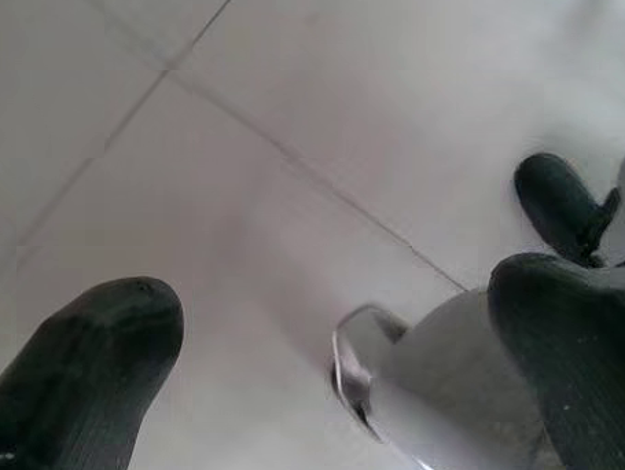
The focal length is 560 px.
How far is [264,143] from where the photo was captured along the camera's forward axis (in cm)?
66.6

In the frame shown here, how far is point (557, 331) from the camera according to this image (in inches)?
3.30

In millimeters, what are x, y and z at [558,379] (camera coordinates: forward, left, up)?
(84, -36, -21)

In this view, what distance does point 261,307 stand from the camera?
641mm

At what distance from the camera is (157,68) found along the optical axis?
0.731 metres

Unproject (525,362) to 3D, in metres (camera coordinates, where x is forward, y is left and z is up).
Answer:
(0.097, -0.036, -0.022)

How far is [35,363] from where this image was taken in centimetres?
6.6

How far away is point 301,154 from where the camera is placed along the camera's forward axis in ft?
2.171

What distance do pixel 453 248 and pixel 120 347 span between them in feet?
1.952

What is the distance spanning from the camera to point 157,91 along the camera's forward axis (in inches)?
28.24

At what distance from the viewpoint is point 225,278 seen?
0.646m

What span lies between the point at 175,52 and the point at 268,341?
0.397 m

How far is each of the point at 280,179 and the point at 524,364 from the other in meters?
0.571

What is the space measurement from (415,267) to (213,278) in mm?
231

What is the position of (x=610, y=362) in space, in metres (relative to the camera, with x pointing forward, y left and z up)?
(0.070, -0.036, -0.016)

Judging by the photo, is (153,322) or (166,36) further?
(166,36)

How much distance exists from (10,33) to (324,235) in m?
0.572

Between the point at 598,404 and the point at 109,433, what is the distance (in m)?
0.063

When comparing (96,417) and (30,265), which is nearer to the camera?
(96,417)

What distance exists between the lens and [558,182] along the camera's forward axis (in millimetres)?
619

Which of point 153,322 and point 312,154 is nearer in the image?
point 153,322
